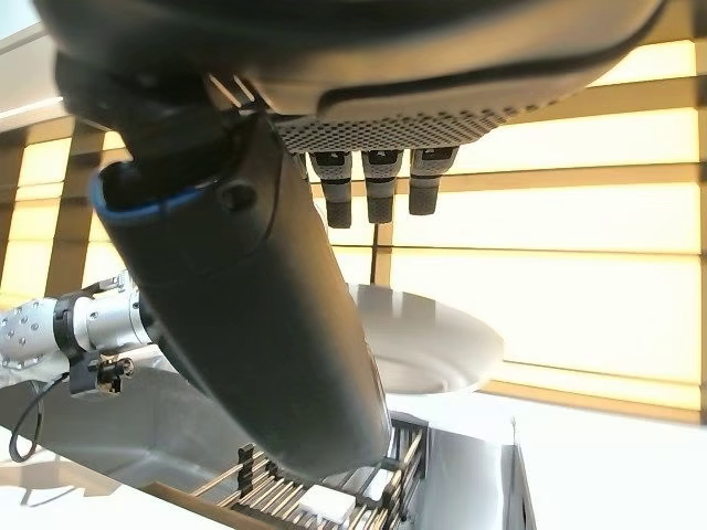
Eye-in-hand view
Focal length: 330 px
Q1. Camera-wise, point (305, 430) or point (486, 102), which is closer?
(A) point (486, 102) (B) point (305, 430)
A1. (A) point (486, 102)

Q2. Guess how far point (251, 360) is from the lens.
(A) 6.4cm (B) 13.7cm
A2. (A) 6.4cm

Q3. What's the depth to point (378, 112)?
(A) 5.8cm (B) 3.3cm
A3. (A) 5.8cm

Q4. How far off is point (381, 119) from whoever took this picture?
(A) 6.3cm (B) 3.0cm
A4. (A) 6.3cm

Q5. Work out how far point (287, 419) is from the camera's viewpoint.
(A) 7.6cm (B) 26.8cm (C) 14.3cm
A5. (A) 7.6cm

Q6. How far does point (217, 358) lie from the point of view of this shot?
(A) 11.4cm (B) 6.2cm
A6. (B) 6.2cm

